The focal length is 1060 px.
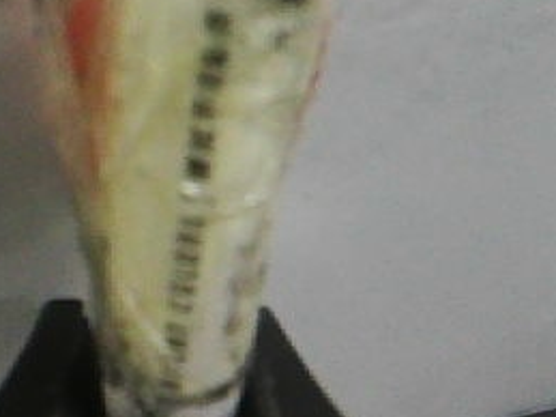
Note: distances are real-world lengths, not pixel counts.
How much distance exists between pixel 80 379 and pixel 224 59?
41 millimetres

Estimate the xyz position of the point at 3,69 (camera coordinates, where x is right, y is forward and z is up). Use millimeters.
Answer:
(-26, 99, 13)

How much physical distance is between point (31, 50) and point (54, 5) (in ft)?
0.067

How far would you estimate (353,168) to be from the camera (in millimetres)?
132

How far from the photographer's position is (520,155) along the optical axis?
0.478 ft

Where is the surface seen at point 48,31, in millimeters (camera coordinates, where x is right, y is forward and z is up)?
(-18, 82, 14)

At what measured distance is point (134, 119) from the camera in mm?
70

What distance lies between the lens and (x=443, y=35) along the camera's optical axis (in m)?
0.123

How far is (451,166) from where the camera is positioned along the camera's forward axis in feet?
0.461

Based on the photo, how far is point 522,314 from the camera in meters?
0.174

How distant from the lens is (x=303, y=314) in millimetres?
148

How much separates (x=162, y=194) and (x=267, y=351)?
0.035m

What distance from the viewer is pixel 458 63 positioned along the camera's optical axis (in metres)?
0.128

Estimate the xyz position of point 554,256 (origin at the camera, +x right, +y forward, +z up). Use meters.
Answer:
(0.041, 0.167, -0.007)

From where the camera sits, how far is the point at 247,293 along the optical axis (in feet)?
0.262
